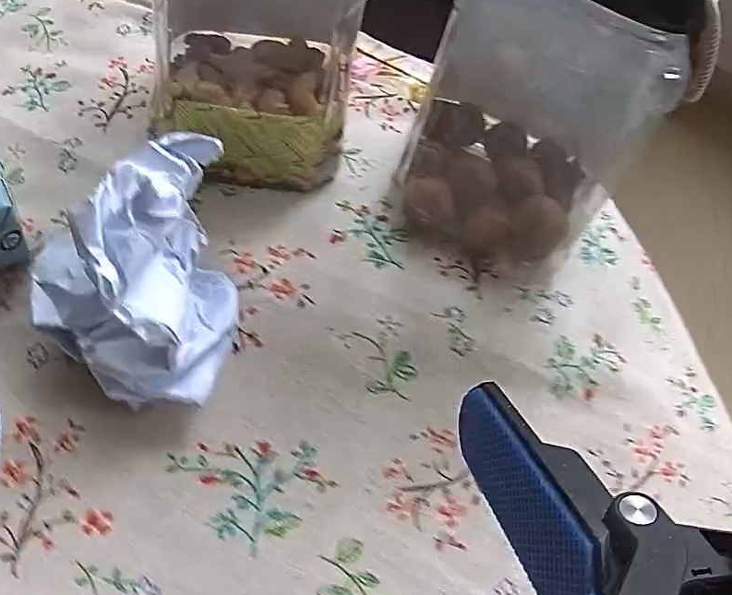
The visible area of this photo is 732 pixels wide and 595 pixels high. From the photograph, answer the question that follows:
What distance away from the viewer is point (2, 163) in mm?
232

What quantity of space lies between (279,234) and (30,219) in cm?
11.4

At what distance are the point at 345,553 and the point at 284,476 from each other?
0.04 m

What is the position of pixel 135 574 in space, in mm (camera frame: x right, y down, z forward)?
(-70, 95, 163)

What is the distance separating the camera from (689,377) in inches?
11.00

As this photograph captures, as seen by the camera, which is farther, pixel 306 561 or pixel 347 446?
pixel 347 446

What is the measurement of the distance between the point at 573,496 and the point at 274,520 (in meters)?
0.13

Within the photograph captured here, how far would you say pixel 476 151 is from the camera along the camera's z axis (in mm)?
227

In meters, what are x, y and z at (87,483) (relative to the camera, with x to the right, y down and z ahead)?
(-0.092, 0.067, 0.173)

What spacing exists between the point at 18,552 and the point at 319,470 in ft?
0.36

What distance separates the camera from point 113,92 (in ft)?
0.88

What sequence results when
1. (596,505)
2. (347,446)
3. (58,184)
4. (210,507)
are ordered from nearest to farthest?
(596,505)
(210,507)
(347,446)
(58,184)

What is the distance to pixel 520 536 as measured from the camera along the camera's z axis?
9.4cm

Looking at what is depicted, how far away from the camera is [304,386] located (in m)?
0.21

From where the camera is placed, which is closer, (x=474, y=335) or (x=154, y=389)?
(x=154, y=389)

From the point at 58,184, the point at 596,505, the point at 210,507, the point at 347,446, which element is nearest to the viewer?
the point at 596,505

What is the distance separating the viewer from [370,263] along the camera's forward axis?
251mm

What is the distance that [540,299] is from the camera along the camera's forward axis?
0.860 ft

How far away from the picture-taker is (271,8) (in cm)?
18.5

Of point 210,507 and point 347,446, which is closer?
point 210,507

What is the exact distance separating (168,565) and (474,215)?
0.19 metres

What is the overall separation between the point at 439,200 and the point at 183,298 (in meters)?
0.13

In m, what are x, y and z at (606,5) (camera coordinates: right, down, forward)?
(0.084, -0.090, 0.158)
